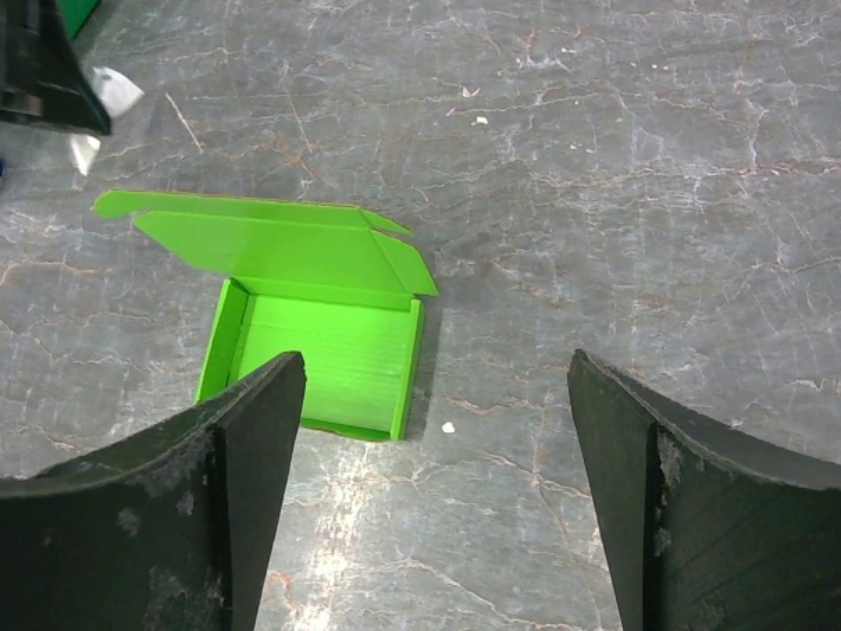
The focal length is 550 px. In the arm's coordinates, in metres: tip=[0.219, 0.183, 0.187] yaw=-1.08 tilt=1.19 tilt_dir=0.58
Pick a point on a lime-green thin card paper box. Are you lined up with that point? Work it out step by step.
Lime-green thin card paper box: at (323, 287)
Spot straight below the gripper: (499, 416)
Gap right in the picture ≈ -0.100 m
Gap up in the picture ≈ 0.076 m
Picture right, in the arm's axes = (cos(yaw), sin(yaw)) = (cos(-1.08), sin(-1.08)) = (0.471, -0.882)
Picture up, in the arm's axes = (-sin(yaw), cos(yaw)) = (0.882, 0.471)
Move = gap right × picture right + gap up × picture up = -0.100 × (0.471, -0.882) + 0.076 × (0.882, 0.471) = (0.020, 0.124) m
Goal = tip + move = (0.219, 0.183) + (0.020, 0.124) = (0.239, 0.307) m
Length of the move = √(0.020² + 0.124²) = 0.126 m
Lined up (within 0.02 m)? 0.126 ≥ 0.02, so no
